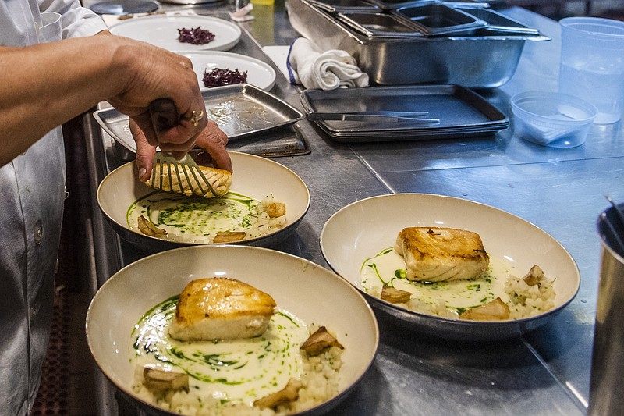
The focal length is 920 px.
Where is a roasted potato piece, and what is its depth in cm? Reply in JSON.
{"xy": [281, 396], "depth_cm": 78.1}
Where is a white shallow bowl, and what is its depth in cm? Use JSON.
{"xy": [245, 267], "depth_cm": 91.1}
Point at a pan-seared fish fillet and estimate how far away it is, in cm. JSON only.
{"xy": [221, 311], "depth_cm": 83.7}
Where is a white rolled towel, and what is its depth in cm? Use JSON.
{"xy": [323, 67], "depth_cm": 140.4}
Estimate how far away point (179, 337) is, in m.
0.842
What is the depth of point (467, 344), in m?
0.875
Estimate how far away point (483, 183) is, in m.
1.179
